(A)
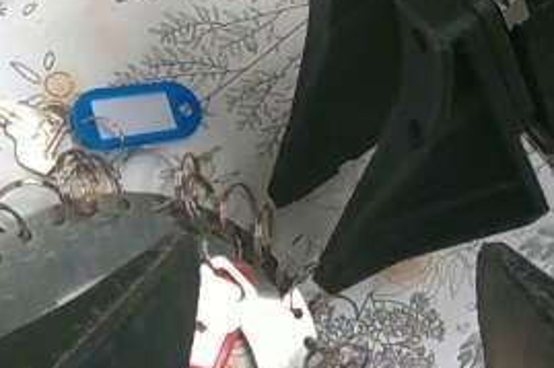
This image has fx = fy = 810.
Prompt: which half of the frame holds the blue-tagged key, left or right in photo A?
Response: left

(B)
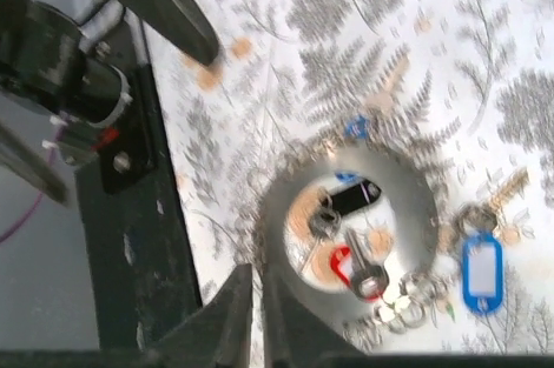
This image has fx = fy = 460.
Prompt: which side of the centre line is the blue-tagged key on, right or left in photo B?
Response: right

